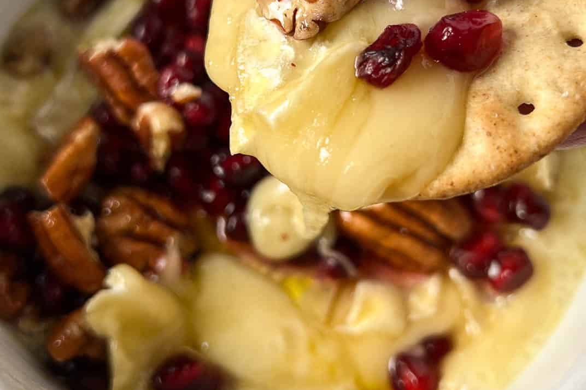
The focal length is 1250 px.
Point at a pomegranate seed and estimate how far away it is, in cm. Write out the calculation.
Pixel: (466, 41)
Edge pixels: (424, 48), (501, 34)
Apparent span = √((501 - 424)² + (48 - 34)²) = 78 px
True span ≈ 1.1 cm
Depth = focal length · true span / apparent span = 1250 · 1.1 / 78 = 17.6 cm
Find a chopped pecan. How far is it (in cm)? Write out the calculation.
Pixel: (408, 231)
Edge pixels: (338, 226), (469, 231)
Apparent span = √((469 - 338)² + (231 - 226)²) = 131 px
True span ≈ 2.4 cm
Depth = focal length · true span / apparent span = 1250 · 2.4 / 131 = 22.9 cm
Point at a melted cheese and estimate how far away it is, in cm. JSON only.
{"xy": [327, 90], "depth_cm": 18.1}
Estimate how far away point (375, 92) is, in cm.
18.1
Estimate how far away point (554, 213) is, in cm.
23.2
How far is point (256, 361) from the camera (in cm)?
22.0
